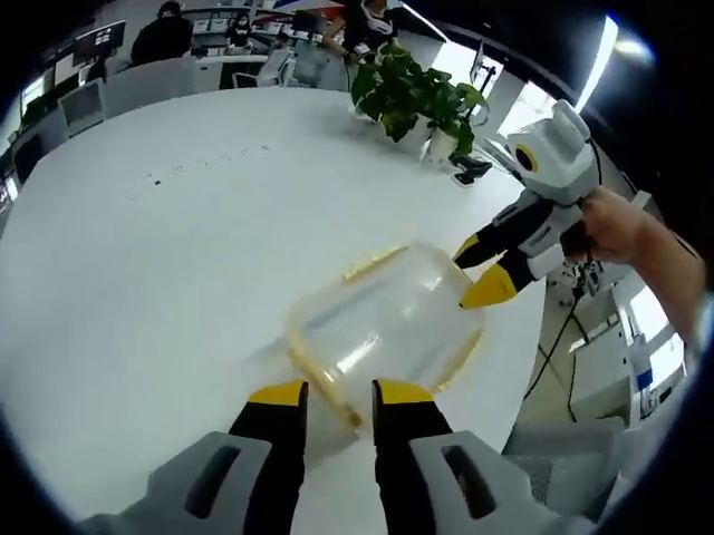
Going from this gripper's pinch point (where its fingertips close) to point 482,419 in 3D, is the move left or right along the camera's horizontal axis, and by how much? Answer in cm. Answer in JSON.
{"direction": "right", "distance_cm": 15.7}

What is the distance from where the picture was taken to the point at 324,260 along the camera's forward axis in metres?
0.271

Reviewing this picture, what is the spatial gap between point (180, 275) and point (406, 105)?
58.3cm

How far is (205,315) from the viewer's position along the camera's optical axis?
18.6 centimetres

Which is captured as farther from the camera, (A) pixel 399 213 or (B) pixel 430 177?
(B) pixel 430 177

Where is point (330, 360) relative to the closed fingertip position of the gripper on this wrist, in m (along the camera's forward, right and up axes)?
(0.077, -0.016, -0.030)

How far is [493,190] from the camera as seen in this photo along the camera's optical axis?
2.349 ft

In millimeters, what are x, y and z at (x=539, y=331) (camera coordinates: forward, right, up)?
(344, 368, -120)

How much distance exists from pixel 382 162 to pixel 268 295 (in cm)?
40.8

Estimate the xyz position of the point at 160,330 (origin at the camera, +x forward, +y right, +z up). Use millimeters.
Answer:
(159, -176, -55)

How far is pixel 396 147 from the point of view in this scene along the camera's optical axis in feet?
1.929

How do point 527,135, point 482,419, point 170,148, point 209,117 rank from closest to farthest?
point 527,135 → point 482,419 → point 170,148 → point 209,117

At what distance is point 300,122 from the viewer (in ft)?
1.684

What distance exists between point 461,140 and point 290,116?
18.03 inches

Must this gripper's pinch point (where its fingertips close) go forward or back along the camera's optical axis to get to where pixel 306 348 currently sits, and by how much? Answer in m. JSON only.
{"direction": "forward", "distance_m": 0.077}

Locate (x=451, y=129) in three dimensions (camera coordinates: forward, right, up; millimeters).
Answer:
(496, 258, 365)

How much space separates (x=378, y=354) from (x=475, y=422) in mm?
151

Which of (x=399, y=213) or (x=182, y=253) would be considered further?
(x=399, y=213)

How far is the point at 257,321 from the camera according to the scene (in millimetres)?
202

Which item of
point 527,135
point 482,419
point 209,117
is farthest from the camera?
point 209,117

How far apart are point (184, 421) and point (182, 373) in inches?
1.68

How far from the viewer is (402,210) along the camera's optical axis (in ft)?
1.287

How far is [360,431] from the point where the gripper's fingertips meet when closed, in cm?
10.2

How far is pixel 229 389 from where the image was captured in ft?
0.517

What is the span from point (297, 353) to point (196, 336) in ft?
0.310

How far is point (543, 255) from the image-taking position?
13.9 centimetres

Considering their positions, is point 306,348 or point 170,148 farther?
point 170,148
